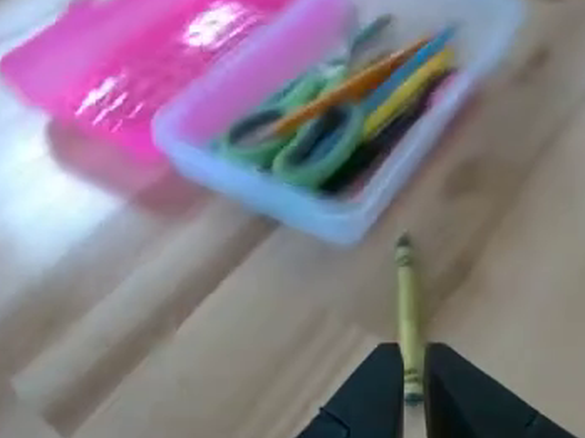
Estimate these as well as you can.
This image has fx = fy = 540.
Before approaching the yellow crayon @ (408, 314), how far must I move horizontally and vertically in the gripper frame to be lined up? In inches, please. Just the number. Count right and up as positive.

0.3, -2.0

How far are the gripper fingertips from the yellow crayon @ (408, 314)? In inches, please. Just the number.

5.9

